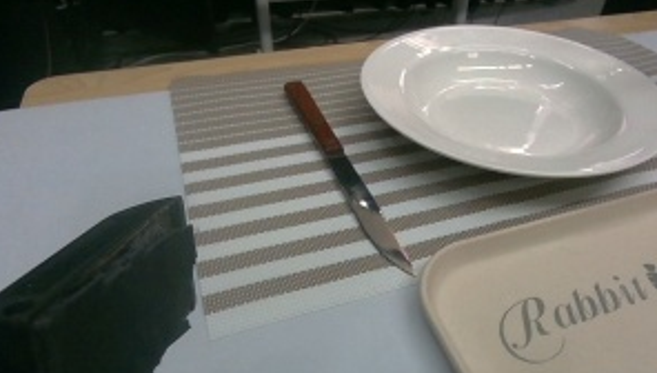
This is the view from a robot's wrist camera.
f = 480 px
From the camera's viewpoint, is the spot at pixel 149,74 closer in than the spot at pixel 542,143? -> no
What's the camera depth reading for the wooden-handled knife at 347,172? (in inches) -> roughly 12 inches
distance camera the spot at pixel 63,94
(in inches) -> roughly 17 inches
In this picture, how far from the camera is the spot at pixel 187,101? (in inches) -> roughly 15 inches
Please tell me the depth of the spot at pixel 240,156 as seen from the camera. (in inches) -> roughly 13 inches
How much distance separates the camera from the spot at pixel 518,152? (in inches) -> roughly 12 inches
Say whether the spot at pixel 18,85 is located less than 100 inches from the camera that shot this. -> yes
